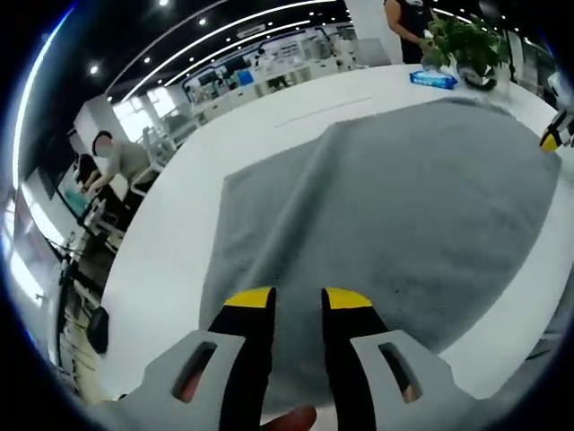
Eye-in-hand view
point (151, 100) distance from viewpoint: 388.7 centimetres.
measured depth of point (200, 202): 31.1 centimetres.
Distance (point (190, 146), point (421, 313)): 85.7 centimetres.
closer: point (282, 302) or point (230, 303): Point (230, 303).
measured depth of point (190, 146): 68.7 centimetres.
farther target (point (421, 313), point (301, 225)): Point (301, 225).
